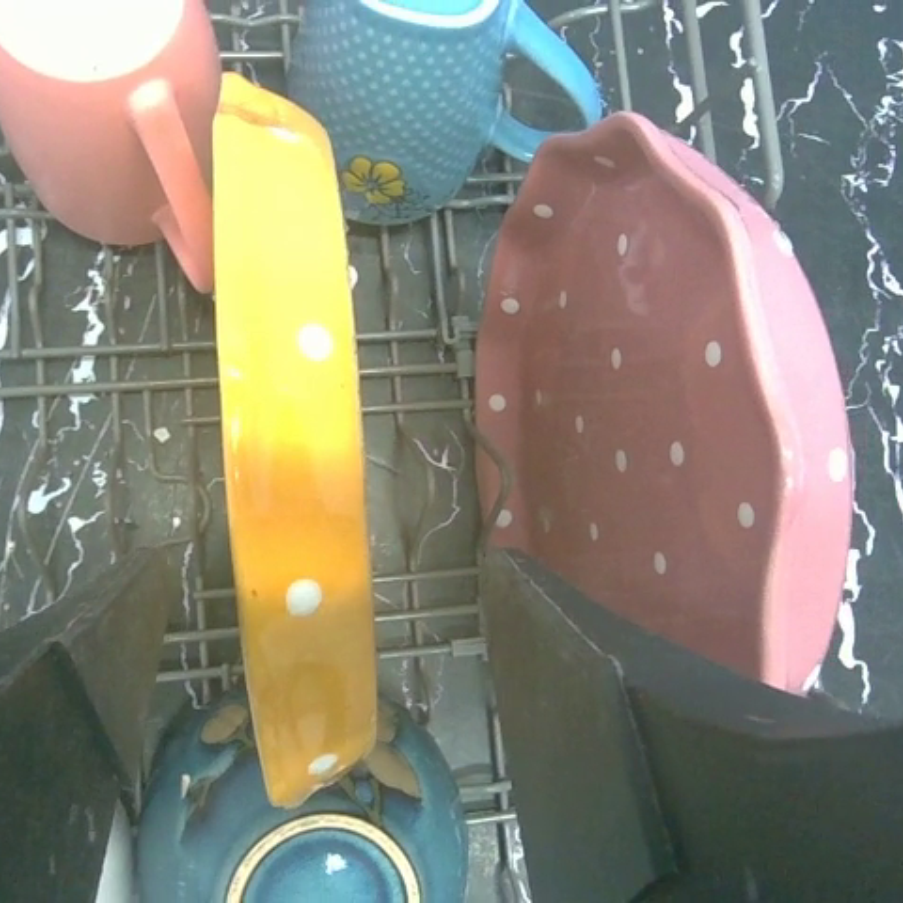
In this photo, the way the blue bowl at (364, 845) must go, left or right, to reach the pink plate at (663, 418) is right.
Moving the pink plate at (663, 418) over to the teal mug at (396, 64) requires a horizontal shift in the frame to the left.
Considering only the image's vertical axis, the way the teal mug lies from the pink plate at (663, 418) is up.
In distance from the camera, the blue bowl at (364, 845) compared with the orange plate at (285, 315) is farther.
